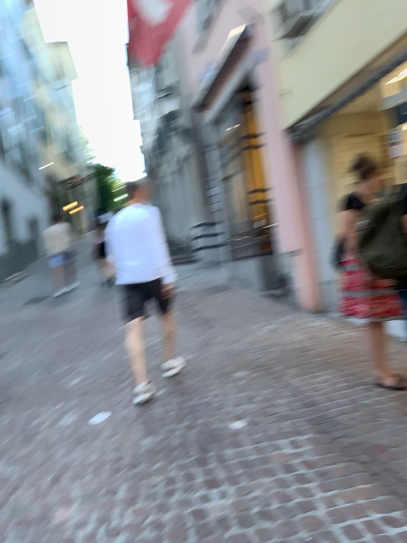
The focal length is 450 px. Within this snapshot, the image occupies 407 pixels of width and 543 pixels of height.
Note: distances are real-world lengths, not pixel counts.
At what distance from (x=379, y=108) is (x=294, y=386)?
2.67 m

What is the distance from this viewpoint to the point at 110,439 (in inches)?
117

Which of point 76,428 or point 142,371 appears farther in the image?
point 142,371

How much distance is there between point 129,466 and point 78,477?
0.29 metres

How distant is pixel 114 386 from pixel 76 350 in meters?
0.99

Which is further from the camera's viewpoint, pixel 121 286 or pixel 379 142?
pixel 379 142

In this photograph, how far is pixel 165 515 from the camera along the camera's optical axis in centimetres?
213

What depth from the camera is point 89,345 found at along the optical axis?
475 cm

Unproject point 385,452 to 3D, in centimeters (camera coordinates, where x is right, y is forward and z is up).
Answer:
(103, 255, -105)

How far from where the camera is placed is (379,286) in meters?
3.23

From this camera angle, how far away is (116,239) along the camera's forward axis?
12.1ft

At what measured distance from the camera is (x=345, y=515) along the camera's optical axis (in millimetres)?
2053

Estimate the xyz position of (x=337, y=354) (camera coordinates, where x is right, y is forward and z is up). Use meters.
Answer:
(1.22, 4.10, -0.80)

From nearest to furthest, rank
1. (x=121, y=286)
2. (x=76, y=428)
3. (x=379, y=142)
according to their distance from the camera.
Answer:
(x=76, y=428) → (x=121, y=286) → (x=379, y=142)

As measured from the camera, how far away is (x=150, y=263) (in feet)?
12.2

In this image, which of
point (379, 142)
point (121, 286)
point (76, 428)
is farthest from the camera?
point (379, 142)

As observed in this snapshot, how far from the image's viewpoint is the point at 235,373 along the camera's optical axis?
3.99m

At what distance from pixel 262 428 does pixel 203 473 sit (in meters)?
0.61

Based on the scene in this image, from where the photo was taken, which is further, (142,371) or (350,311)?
(142,371)

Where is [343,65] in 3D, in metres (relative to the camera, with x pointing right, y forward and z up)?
(1.30, 4.18, 1.85)

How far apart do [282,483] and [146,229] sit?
219cm

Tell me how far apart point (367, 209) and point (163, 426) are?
1949 millimetres

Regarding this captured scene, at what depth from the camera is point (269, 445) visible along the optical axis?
273 cm
